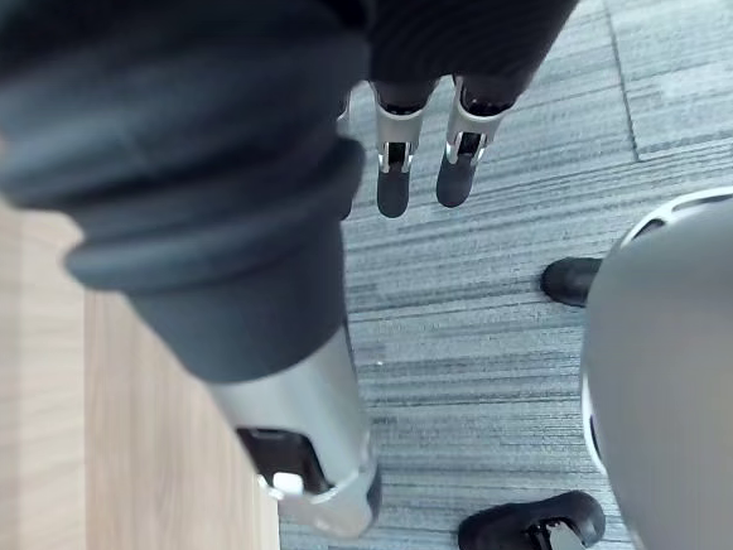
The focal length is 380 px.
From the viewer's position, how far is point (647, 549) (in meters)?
0.130

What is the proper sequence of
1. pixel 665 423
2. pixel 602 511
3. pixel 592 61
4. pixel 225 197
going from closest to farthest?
pixel 225 197, pixel 665 423, pixel 602 511, pixel 592 61

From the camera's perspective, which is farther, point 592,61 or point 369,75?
point 592,61

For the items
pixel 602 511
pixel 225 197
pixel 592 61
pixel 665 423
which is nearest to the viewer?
pixel 225 197

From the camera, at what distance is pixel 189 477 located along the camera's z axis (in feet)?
1.935

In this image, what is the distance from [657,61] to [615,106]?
0.079 meters

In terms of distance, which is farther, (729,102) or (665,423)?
(729,102)

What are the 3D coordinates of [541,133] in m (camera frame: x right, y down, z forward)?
(0.254, -0.206, 0.587)

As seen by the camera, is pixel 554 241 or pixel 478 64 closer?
pixel 478 64

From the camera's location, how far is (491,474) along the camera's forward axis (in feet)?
1.767

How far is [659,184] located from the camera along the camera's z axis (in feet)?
1.757

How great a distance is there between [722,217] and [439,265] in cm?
47.1

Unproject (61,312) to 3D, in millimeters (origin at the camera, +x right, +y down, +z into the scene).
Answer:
(-546, 66, 656)

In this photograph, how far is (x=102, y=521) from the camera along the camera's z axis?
0.623 m

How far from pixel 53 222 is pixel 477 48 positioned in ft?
2.744

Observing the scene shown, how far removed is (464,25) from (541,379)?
1.833 feet

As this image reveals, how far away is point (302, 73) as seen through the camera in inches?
1.77

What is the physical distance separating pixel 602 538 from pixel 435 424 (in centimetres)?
24.7

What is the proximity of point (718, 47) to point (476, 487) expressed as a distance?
0.682m

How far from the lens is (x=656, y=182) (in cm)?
53.7

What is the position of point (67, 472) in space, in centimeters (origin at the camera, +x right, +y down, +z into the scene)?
(-52.0, 34.3, 62.0)

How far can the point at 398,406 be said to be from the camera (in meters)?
0.587

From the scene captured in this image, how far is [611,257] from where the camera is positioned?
0.171 m
